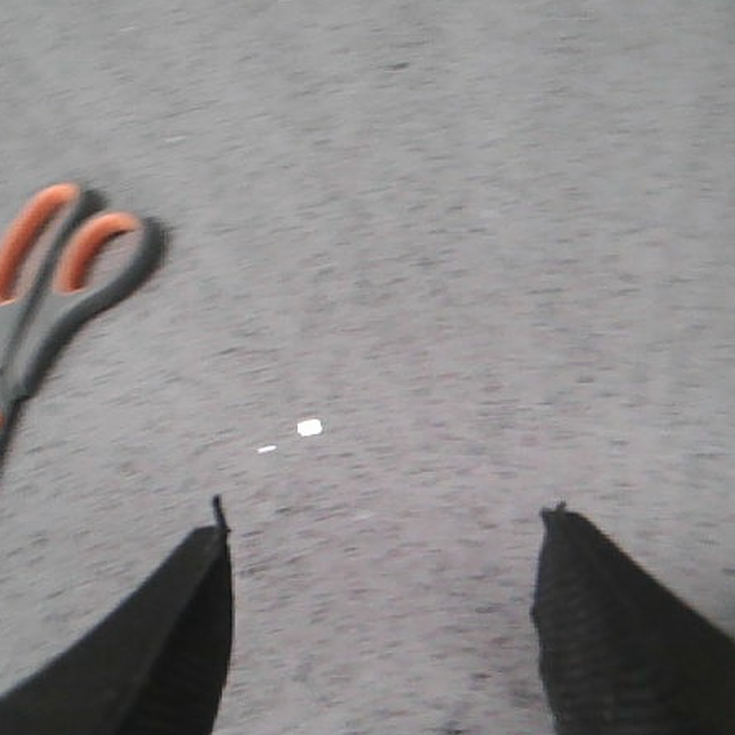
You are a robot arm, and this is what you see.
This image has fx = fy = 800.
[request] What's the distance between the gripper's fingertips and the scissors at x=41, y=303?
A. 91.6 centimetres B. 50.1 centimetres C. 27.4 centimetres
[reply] C
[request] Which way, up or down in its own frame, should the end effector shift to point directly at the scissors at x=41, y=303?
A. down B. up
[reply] A
